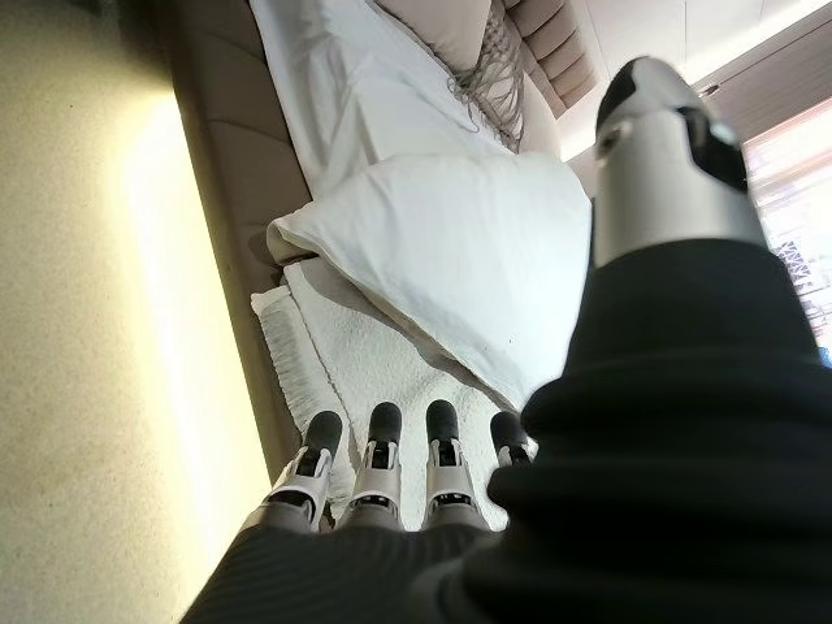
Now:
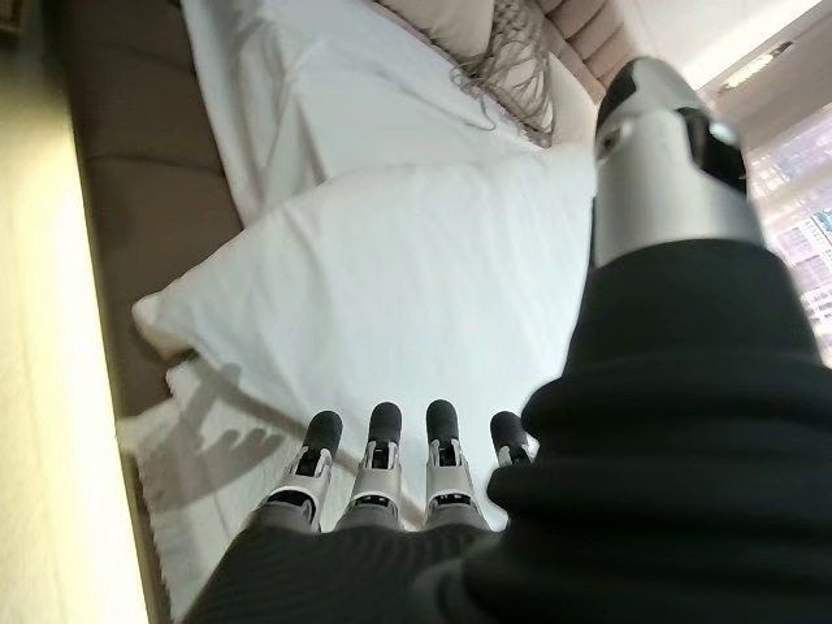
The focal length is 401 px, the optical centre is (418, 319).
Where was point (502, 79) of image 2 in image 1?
[486, 91]
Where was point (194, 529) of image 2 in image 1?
[303, 362]
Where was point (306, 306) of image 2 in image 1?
[384, 231]
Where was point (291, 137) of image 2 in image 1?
[351, 123]
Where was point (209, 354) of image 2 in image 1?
[328, 252]
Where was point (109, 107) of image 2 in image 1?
[217, 83]
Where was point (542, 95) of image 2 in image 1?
[515, 107]
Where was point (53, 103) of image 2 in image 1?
[144, 67]
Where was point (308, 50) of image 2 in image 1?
[362, 60]
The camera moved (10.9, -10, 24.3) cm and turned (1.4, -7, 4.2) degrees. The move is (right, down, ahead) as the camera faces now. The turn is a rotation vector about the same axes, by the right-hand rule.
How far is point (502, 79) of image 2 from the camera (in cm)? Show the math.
In image 1: (486, 91)
Lens distortion: small
Without the rotation = (486, 91) rotated by (-1.4, 7, -4.2) degrees = (519, 92)
Parallax in x = 519 - 502 = 17 px
Pixels from centre = 519 - 418 = 101 px
Depth = (focal length · move right - pixels from centre · move ahead) / parallax = (401 · 10.9 - 101 · 24.3) / 17 = (4370.9 - 2454.3) / 17 = 1916.6 / 17 = 112.7 cm
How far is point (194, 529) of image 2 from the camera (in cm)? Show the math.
In image 1: (303, 362)
Lens distortion: small
Without the rotation = (303, 362) rotated by (-1.4, 7, -4.2) degrees = (358, 377)
Parallax in x = 358 - 194 = 164 px
Pixels from centre = 358 - 418 = -60 px
Depth = (focal length · move right - pixels from centre · move ahead) / parallax = (401 · 10.9 - (-60) · 24.3) / 164 = (4370.9 - (-1458)) / 164 = 5828.9 / 164 = 35.5 cm
